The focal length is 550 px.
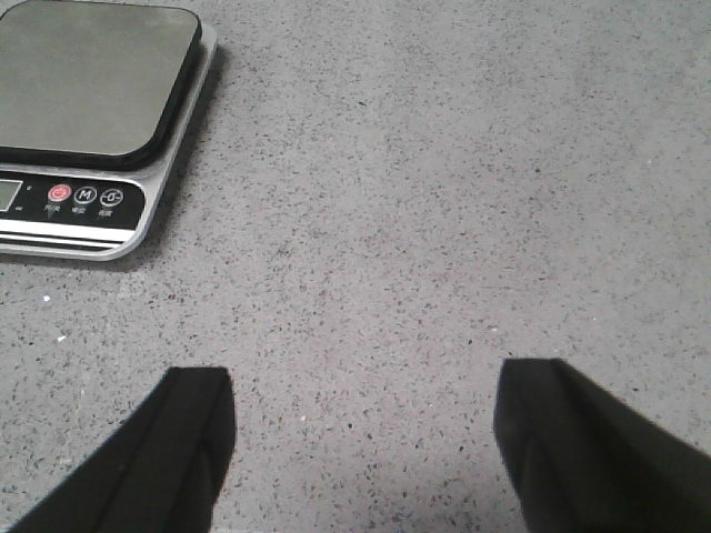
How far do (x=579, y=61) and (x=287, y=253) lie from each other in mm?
274

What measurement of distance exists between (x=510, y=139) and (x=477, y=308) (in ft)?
0.439

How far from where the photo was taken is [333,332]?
0.929ft

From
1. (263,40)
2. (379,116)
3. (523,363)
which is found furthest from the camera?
(263,40)

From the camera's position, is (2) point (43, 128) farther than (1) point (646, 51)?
No

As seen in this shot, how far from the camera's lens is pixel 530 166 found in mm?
353

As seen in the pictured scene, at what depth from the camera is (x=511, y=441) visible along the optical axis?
99 millimetres

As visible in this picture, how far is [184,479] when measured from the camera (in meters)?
0.076

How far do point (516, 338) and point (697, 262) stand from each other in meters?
0.121

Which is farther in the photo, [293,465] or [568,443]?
[293,465]

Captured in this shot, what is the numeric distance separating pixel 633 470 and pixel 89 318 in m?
0.273

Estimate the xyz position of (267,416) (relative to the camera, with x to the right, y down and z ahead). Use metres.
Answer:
(-0.040, 0.077, 0.258)

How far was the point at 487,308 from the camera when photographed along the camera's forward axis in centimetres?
29.4

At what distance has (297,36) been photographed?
42.5 centimetres

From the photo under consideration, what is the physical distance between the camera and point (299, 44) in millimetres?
419

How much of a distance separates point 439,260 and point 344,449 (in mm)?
117

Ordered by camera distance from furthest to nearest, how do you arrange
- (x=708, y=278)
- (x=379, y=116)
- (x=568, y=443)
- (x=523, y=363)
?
(x=379, y=116)
(x=708, y=278)
(x=523, y=363)
(x=568, y=443)

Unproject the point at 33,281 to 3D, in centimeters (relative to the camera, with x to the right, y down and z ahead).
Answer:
(-17.1, 1.5, 29.7)

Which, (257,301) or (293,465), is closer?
(293,465)

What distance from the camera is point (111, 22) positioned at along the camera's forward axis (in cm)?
36.7

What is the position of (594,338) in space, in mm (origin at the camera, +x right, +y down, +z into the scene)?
(125, 44, 285)

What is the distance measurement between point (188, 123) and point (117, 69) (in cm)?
5.2

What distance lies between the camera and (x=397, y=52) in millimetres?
416
